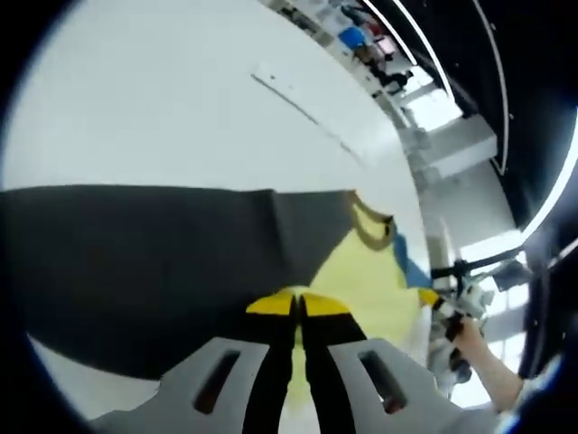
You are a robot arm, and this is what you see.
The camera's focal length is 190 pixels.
Does the camera see the white table at pixel <163, 108> at a greater distance than the spot at <349, 325>? Reply YES or NO.
YES.
How far back from the lens is the olive collar at pixel <371, 217>, in inches? Roughly is fine.
I'd say 11 in.
Find the depth of the spot at <416, 186>. Report lengths in inches. Roughly is fine.
112 in.
How much distance separates the camera from the dark grey sleeve at pixel <135, 262>, in inches? Roughly is fine.
Close to 3 in.
What's the distance from my viewpoint to the spot at <447, 139>, in inches? Roughly is fine.
It's roughly 118 in from the lens.
Estimate the distance between the camera and the spot at <344, 322>. Report lengths in inches. Roughly is fine.
The spot at <344, 322> sits about 3 in away.
